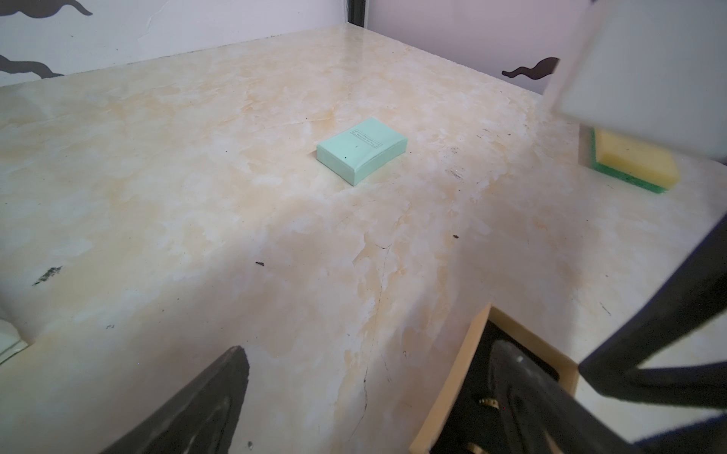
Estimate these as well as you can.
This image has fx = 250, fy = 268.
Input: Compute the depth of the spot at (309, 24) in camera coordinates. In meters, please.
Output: Approximately 0.552 meters
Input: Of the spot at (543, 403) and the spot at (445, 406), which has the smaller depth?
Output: The spot at (543, 403)
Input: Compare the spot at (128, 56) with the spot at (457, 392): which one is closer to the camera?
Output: The spot at (457, 392)
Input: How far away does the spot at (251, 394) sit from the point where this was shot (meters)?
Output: Approximately 0.126 meters
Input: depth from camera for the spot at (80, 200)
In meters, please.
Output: Approximately 0.188 meters
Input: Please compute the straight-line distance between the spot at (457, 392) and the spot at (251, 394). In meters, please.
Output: Approximately 0.100 meters
